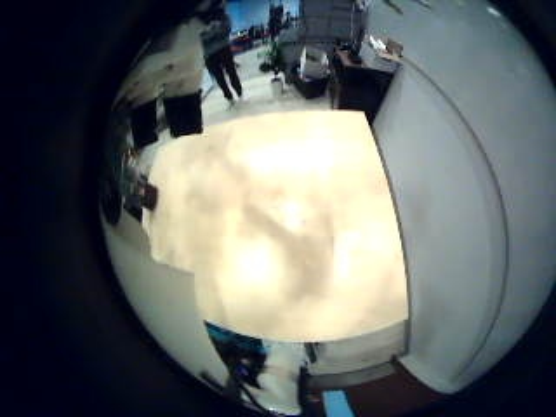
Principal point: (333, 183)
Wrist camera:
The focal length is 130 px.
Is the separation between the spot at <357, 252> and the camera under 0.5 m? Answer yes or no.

yes

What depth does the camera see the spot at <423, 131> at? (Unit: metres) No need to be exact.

I'd say 0.68 m.

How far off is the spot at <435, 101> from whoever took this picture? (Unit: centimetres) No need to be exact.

Maybe 54 cm.

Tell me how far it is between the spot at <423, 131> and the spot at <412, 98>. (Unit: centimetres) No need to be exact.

I get 27 cm.

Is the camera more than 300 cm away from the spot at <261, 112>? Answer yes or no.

no

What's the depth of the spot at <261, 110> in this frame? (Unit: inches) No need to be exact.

Roughly 56 in from the viewpoint.

